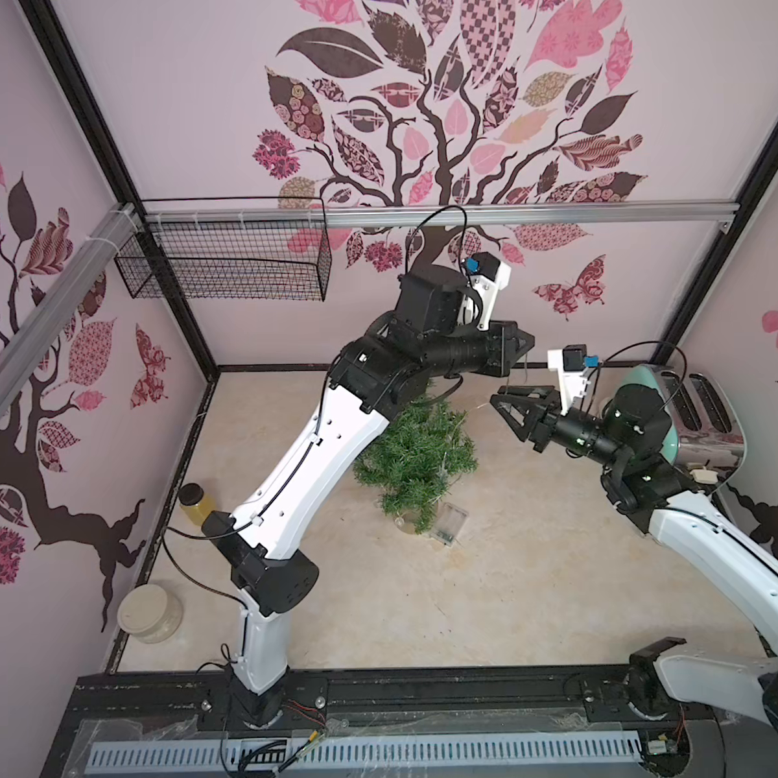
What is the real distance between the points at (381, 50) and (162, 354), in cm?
74.6
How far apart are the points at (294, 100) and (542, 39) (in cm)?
41.6
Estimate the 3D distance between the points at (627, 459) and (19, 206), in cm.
91.3
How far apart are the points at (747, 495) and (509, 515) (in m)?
0.489
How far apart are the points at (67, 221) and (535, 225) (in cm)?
86.4
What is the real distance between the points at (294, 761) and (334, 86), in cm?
106.7
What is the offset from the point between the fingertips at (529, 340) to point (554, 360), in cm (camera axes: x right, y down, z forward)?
3.1, 2.8, -1.4
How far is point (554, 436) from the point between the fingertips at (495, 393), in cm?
10.9
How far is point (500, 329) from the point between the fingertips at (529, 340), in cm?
11.1
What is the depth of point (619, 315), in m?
1.188
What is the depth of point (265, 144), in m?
0.857
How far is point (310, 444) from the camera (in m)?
0.468
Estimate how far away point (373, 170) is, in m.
0.902
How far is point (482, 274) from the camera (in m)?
0.562
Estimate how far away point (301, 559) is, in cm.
51.3
